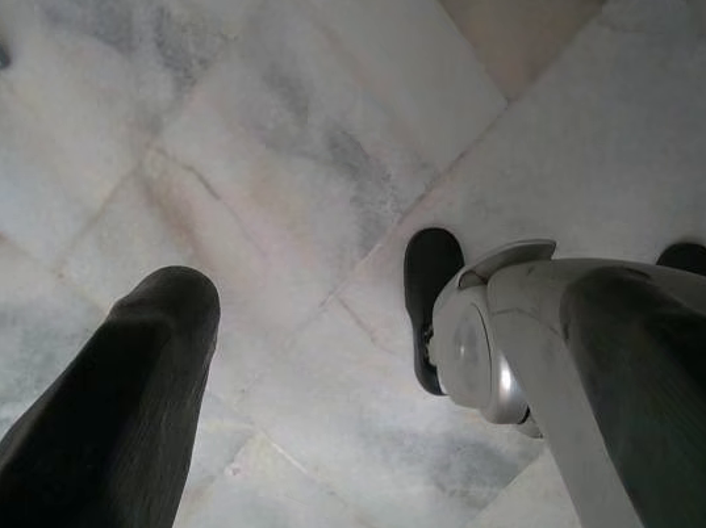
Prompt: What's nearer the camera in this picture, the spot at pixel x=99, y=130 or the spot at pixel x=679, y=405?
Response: the spot at pixel x=679, y=405

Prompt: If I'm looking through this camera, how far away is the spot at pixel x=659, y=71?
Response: 55.3cm

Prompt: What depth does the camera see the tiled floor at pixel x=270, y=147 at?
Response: 57.9cm

